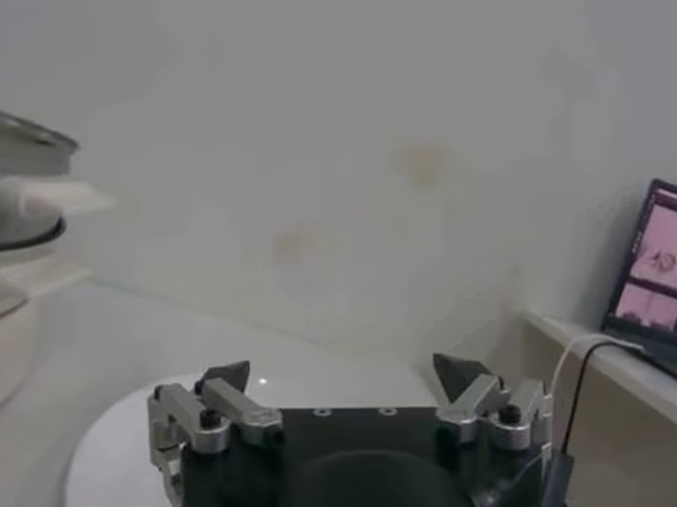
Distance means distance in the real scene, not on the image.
Prompt: From the spot at pixel [654, 77], how far is the spot at pixel [665, 189]?
Response: roughly 175 millimeters

Prompt: From the spot at pixel [186, 270], how far is the spot at pixel [133, 262]?
Response: roughly 80 millimeters

Prompt: From the spot at pixel [655, 106], how far is the spot at pixel [634, 346]?
Response: roughly 385 millimeters

